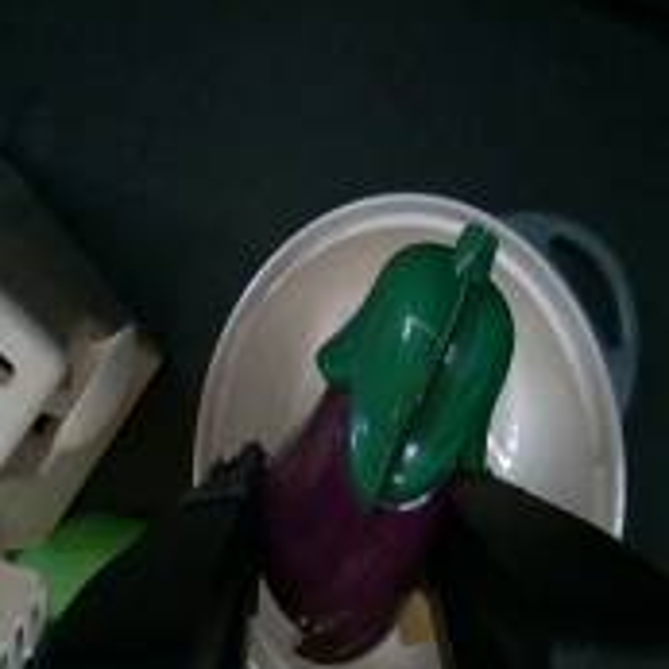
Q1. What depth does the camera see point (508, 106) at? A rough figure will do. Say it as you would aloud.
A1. twenty centimetres

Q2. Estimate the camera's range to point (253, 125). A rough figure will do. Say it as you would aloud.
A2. twenty-one centimetres

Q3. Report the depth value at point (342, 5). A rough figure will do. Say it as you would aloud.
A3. twenty-one centimetres

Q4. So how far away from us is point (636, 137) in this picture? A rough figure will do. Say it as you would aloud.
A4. twenty centimetres

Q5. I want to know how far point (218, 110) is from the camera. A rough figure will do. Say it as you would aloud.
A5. twenty-one centimetres

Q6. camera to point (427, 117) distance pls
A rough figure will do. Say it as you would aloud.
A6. twenty centimetres

